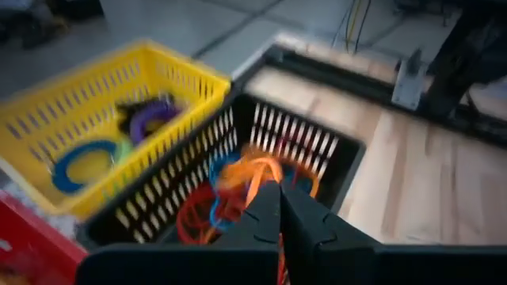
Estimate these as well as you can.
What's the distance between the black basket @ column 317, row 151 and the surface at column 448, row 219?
11.3 inches

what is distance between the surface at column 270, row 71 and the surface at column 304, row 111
5.9 inches

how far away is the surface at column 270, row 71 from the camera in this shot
23.5 inches

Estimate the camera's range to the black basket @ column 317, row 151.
8.5 inches

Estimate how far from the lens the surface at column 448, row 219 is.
14.3 inches

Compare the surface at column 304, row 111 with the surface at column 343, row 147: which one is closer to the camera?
the surface at column 343, row 147

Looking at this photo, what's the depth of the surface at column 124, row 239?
6.8 inches

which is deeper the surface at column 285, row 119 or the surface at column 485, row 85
the surface at column 485, row 85

